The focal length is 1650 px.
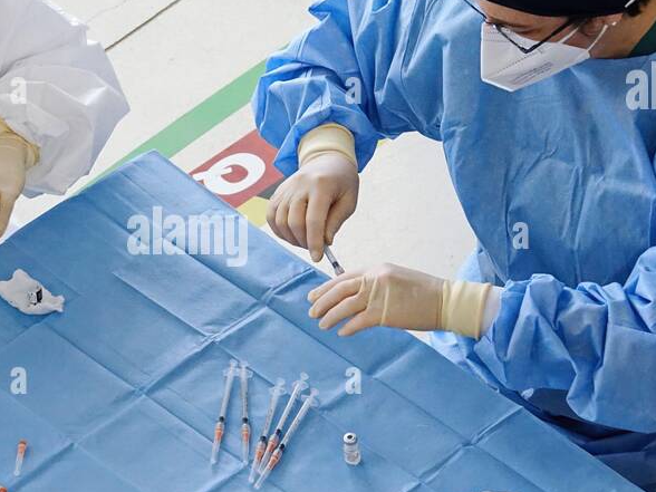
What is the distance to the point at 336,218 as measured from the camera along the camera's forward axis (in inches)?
93.2

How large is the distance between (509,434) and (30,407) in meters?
0.60

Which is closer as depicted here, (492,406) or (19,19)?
(492,406)

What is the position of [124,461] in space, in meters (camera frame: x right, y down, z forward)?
(-0.25, 0.27, 2.03)

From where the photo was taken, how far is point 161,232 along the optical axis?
2.30 metres

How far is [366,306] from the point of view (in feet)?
6.99

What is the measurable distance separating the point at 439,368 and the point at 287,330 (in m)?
0.21

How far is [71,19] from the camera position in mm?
2571

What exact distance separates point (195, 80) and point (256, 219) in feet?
1.44

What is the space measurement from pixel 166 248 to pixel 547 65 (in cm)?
57

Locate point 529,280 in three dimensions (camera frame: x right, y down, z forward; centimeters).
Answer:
(26, 5, 219)

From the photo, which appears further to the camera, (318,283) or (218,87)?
(218,87)

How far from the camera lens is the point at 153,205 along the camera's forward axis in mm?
2330

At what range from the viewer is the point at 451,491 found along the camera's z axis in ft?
6.65

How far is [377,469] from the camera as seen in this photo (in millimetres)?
2047

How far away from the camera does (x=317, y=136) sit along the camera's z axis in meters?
2.42

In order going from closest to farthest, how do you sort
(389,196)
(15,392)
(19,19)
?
(15,392) < (19,19) < (389,196)

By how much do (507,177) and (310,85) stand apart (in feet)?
1.08

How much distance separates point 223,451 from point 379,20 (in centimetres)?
75

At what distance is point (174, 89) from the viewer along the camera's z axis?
12.2 feet

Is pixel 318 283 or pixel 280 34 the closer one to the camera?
pixel 318 283

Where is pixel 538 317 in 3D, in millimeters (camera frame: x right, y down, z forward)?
(262, 90, 2098)

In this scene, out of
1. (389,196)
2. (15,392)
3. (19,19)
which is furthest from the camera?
(389,196)
